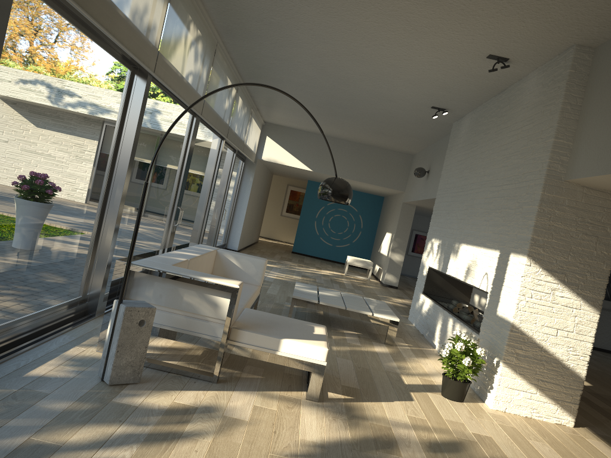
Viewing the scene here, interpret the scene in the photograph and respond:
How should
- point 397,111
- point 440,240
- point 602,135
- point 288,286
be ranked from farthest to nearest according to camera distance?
point 288,286, point 397,111, point 440,240, point 602,135

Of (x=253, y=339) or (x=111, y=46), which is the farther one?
(x=111, y=46)

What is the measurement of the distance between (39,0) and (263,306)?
14.3 ft

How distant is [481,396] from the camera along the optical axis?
4565 millimetres

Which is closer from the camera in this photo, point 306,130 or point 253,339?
point 253,339

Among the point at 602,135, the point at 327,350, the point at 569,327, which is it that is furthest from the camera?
the point at 569,327

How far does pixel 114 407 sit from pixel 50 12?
7.32 ft

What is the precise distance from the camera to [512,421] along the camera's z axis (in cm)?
412

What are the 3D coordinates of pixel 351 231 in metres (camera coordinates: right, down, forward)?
(1.35, 0.28, 15.47)

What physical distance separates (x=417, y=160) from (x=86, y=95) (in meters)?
8.61

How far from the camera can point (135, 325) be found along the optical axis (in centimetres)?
312

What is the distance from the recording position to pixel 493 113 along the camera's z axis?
6079 mm

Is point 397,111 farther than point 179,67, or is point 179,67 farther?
point 397,111

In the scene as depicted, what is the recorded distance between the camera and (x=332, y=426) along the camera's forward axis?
127 inches

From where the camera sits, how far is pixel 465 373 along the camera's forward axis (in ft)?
14.2

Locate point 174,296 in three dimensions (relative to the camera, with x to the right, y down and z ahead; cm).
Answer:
(-89, 50, 358)

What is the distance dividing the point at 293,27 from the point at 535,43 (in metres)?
2.31

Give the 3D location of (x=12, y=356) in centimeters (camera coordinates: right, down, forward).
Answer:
(-175, 81, 317)

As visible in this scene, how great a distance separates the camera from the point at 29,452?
2.22m

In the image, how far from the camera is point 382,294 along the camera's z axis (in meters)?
10.4

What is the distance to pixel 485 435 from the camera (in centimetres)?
368

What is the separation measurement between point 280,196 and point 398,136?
380 inches

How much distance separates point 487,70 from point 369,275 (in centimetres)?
779
